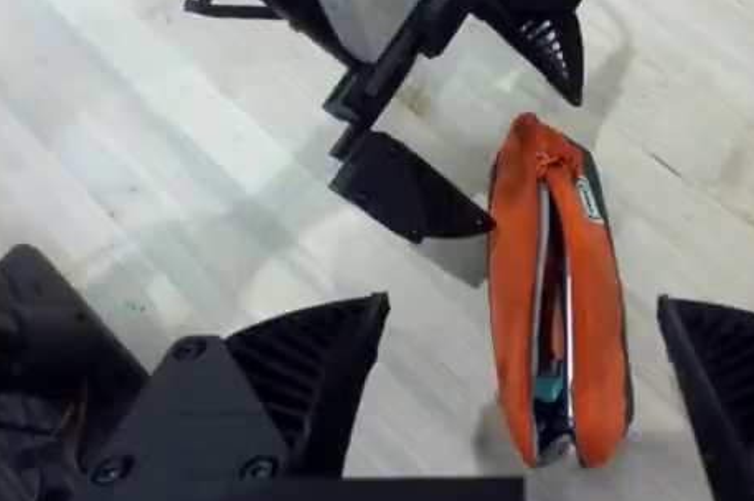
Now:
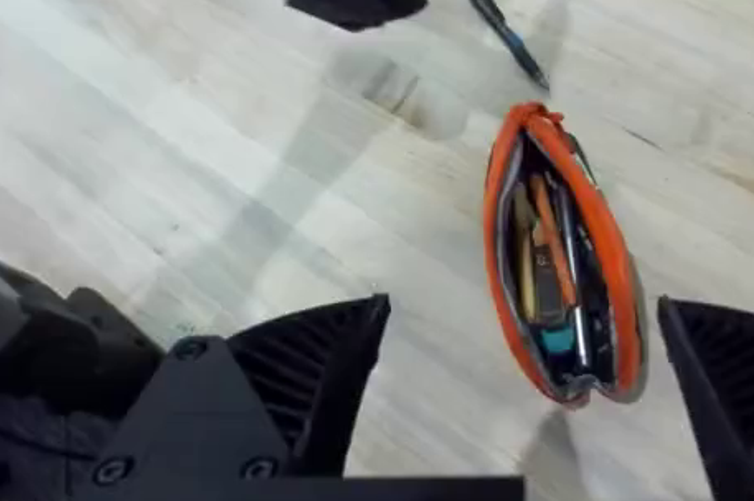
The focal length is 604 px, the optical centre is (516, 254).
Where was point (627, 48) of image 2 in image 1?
[664, 56]
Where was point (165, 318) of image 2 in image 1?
[114, 293]
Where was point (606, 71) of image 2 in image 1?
[636, 80]
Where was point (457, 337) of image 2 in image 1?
[432, 361]
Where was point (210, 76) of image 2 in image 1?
[189, 18]
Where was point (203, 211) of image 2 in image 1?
[167, 176]
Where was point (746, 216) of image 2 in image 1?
out of view
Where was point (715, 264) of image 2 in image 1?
hidden
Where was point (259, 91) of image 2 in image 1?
[243, 44]
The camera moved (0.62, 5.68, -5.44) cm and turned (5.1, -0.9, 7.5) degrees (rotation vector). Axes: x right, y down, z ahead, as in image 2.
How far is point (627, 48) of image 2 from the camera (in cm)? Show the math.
Same point in image 1: (664, 56)
Lens distortion: small
Without the rotation = (664, 56) rotated by (-5.1, 0.9, -7.5) degrees = (647, 96)
Shift in y = 96 - 48 = 48 px
Pixels from centre = 96 - 254 = -158 px
Depth = (focal length * move down - pixels from centre * move ahead) / shift = (604 * 5.68 - (-158) * (-5.44)) / 48 = (3430.72 - 859.52) / 48 = 2571.2 / 48 = 53.6 cm
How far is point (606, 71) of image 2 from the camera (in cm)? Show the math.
Same point in image 1: (636, 80)
Lens distortion: small
Without the rotation = (636, 80) rotated by (-5.1, 0.9, -7.5) degrees = (623, 122)
Shift in y = 122 - 71 = 51 px
Pixels from centre = 122 - 254 = -132 px
Depth = (focal length * move down - pixels from centre * move ahead) / shift = (604 * 5.68 - (-132) * (-5.44)) / 51 = (3430.72 - 718.08) / 51 = 2712.64 / 51 = 53.2 cm
